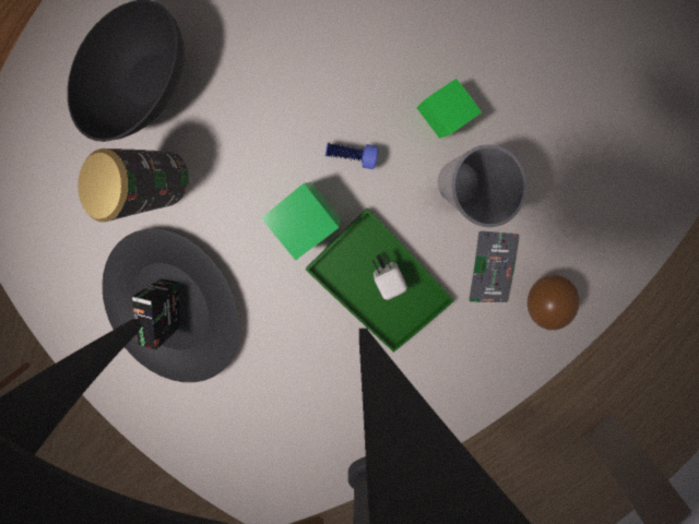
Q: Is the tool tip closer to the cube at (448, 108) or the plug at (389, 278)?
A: The plug
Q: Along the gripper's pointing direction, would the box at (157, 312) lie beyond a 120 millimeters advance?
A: Yes
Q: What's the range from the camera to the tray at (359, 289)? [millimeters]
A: 366 millimeters
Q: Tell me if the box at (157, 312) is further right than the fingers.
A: No
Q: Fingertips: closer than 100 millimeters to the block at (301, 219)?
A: No
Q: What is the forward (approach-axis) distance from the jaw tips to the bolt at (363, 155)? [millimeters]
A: 225 millimeters
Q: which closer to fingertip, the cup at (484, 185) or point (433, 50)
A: The cup at (484, 185)
